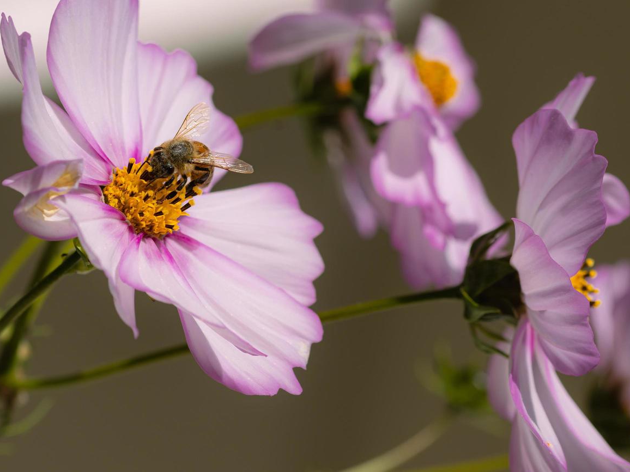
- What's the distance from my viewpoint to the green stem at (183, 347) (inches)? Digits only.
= 6.6
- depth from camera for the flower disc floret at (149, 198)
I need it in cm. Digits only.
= 17.1
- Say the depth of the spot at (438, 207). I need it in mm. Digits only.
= 206
